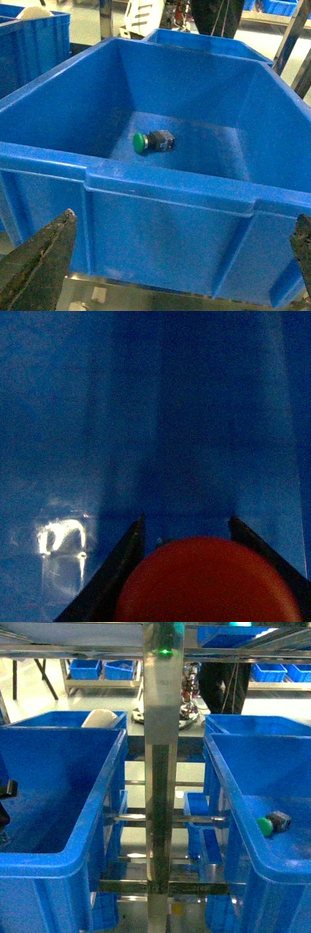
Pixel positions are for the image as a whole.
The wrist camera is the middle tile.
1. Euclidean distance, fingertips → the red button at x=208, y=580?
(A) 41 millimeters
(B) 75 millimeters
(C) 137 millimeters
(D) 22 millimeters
A
